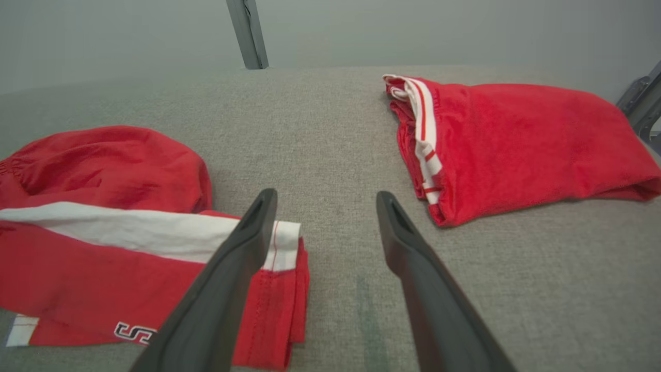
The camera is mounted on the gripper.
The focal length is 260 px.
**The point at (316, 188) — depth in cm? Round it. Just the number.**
20

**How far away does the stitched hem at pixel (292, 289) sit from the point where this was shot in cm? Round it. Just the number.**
13

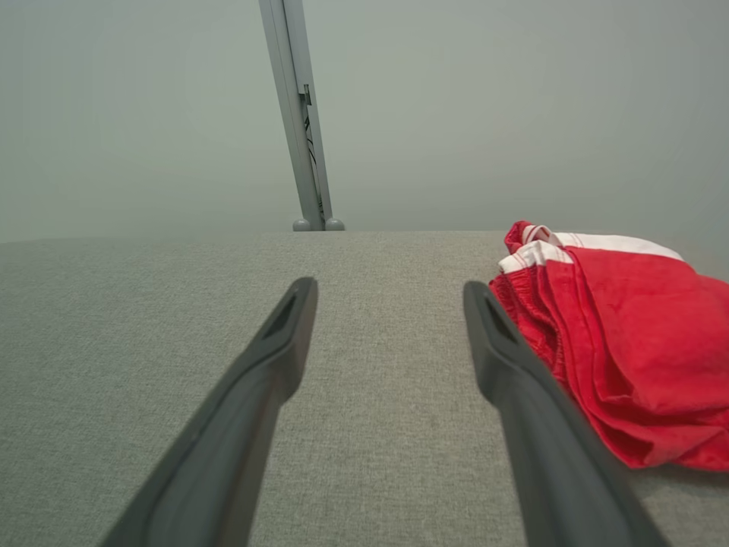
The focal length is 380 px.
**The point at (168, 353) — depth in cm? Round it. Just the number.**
32

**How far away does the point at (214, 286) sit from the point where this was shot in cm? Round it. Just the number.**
39

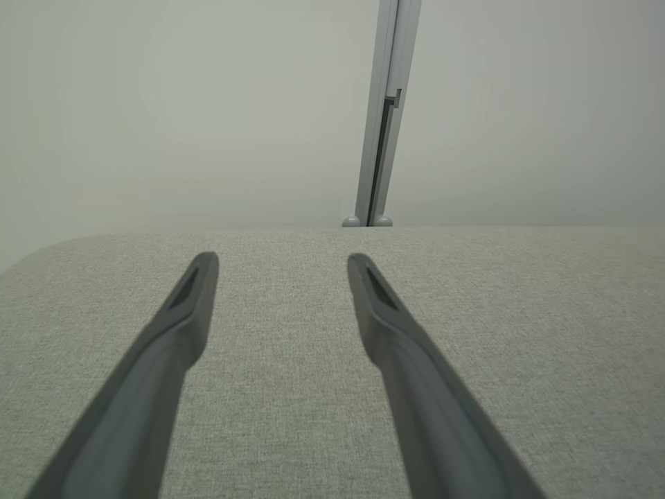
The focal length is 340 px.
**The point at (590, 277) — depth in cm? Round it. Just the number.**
37

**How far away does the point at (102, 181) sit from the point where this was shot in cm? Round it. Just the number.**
64

